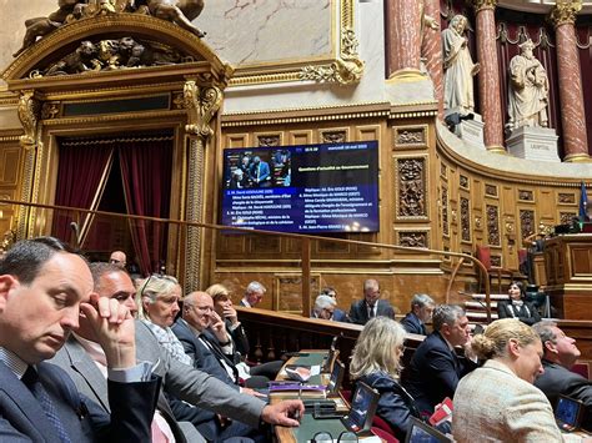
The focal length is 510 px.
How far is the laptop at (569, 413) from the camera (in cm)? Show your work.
Edges: (569, 397), (569, 430)
Actual size ≈ 15.0 cm
Apparent size = 430 − 397 = 33 px
Distance = focal length × actual size ÷ apparent size = 510 × 15.0 ÷ 33 = 231.8 cm
